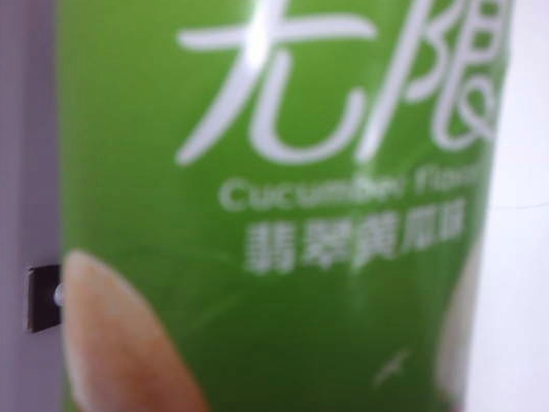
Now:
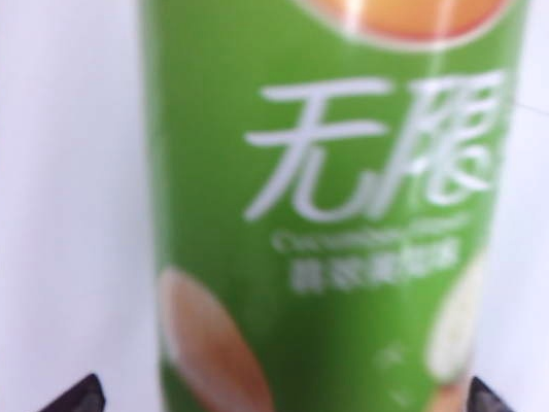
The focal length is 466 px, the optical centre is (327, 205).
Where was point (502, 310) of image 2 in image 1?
[514, 322]
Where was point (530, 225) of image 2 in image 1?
[512, 269]
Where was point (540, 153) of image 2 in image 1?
[503, 230]
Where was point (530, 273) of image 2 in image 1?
[523, 297]
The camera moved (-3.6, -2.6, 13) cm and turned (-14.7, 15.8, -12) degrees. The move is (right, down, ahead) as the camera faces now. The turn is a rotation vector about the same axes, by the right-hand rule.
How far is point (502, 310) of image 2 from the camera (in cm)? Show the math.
Match in image 1: (514, 322)
Lens distortion: small
With the camera's turn undone = (514, 322) rotated by (14.7, -15.8, 12) degrees = (360, 217)
Disparity in x = 360 - 502 = -142 px
Pixels from centre = 360 - 327 = 33 px
Depth = (focal length * move right - pixels from centre * move ahead) / disparity = (466 * (-3.6) - 33 * 13) / (-142) = (-1677.6 - 429) / (-142) = -2106.6 / (-142) = 14.8 cm
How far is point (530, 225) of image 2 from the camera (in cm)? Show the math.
Match in image 1: (512, 269)
Lens distortion: small
With the camera's turn undone = (512, 269) rotated by (14.7, -15.8, 12) degrees = (370, 170)
Disparity in x = 370 - 530 = -160 px
Pixels from centre = 370 - 327 = 43 px
Depth = (focal length * move right - pixels from centre * move ahead) / disparity = (466 * (-3.6) - 43 * 13) / (-160) = (-1677.6 - 559) / (-160) = -2236.6 / (-160) = 14.0 cm
